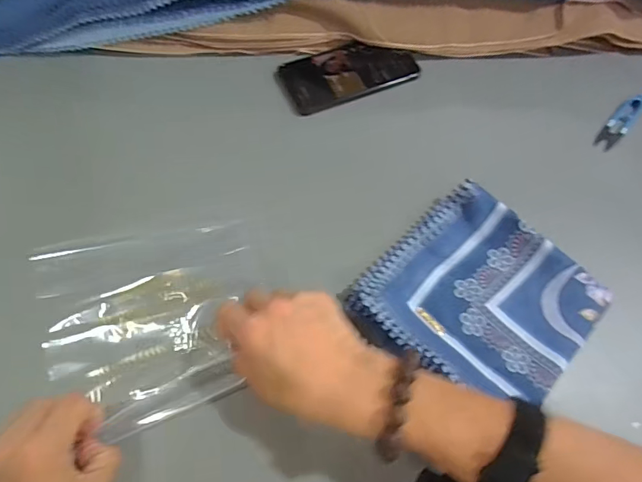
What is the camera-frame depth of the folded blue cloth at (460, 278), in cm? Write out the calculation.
Opposite edges: (396, 243), (565, 370)
Real size parallel to the image plane ≈ 19.5 cm
Apparent size = sqrt((565 - 396)^2 + (370 - 243)^2) = 211 px
Focal length ≈ 440 px
Depth = focal length * real size / apparent size = 440 * 19.5 / 211 = 40.7 cm
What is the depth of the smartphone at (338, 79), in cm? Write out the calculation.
Opposite edges: (283, 94), (409, 52)
Real size parallel to the image plane ≈ 16.2 cm
Apparent size = sqrt((409 - 283)^2 + (94 - 52)^2) = 133 px
Depth = focal length * real size / apparent size = 440 * 16.2 / 133 = 53.6 cm
